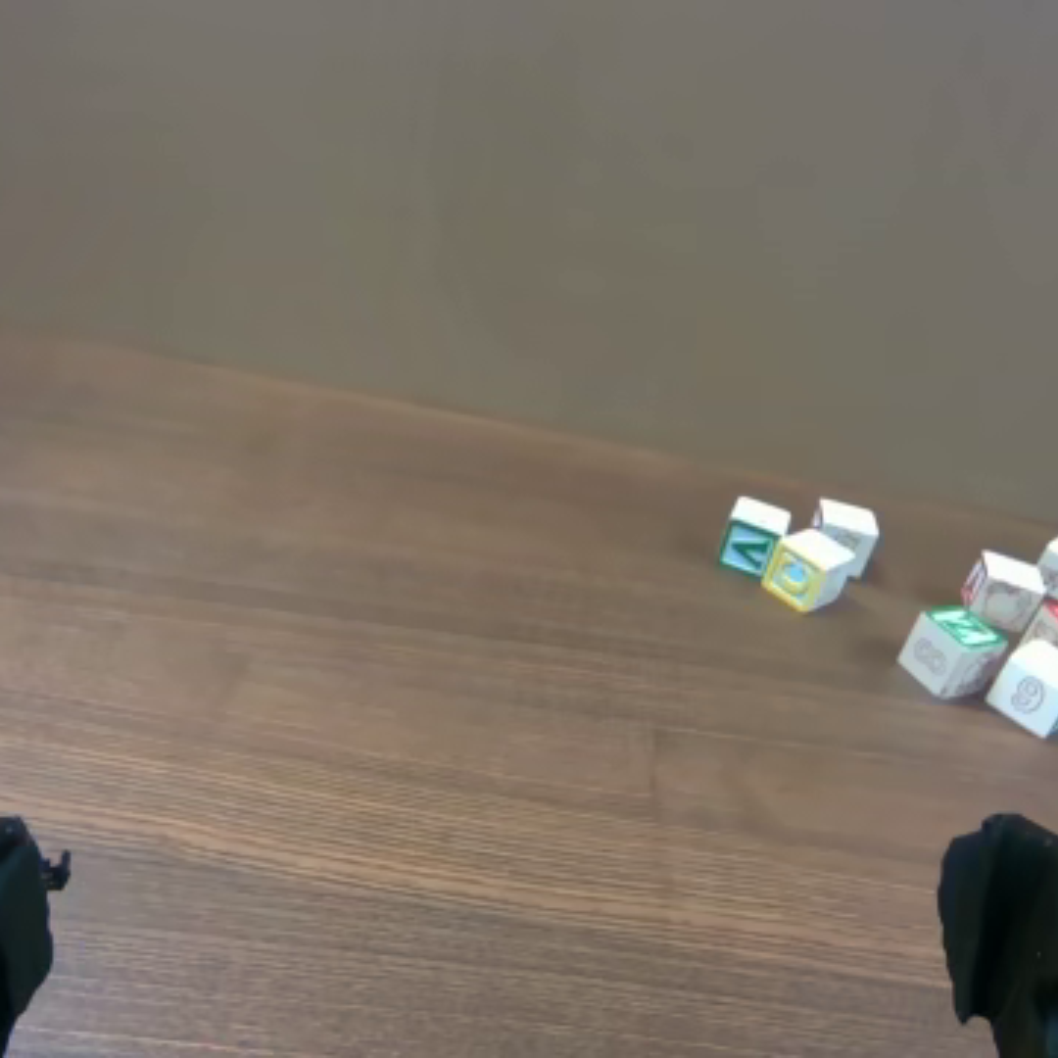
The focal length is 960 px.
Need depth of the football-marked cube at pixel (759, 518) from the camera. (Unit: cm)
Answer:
The camera is 50.5cm from the football-marked cube at pixel (759, 518).
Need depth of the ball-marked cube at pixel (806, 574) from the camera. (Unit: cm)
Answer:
The camera is 48.6cm from the ball-marked cube at pixel (806, 574).
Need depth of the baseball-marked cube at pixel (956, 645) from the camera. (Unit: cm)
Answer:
The camera is 43.8cm from the baseball-marked cube at pixel (956, 645).
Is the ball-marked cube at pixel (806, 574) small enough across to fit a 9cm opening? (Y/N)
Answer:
Y
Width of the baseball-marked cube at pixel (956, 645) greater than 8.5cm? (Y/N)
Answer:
N
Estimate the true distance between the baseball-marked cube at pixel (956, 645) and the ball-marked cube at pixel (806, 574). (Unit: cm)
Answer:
Around 7.9cm, point to point.
